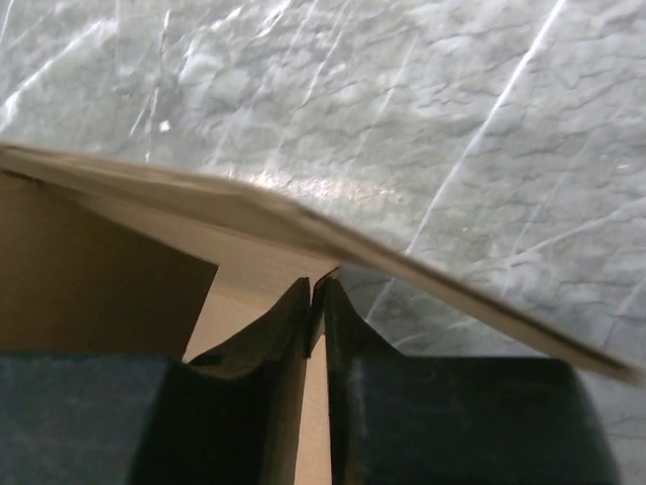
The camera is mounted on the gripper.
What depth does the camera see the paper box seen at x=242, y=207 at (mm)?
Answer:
Approximately 195 millimetres.
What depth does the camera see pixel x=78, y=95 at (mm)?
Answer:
Approximately 225 millimetres.
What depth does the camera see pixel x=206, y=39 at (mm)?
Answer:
Approximately 197 millimetres.
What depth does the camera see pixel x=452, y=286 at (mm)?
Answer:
Approximately 156 millimetres.
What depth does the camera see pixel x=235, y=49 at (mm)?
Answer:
Approximately 191 millimetres.
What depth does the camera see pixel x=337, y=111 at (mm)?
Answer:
Approximately 173 millimetres.
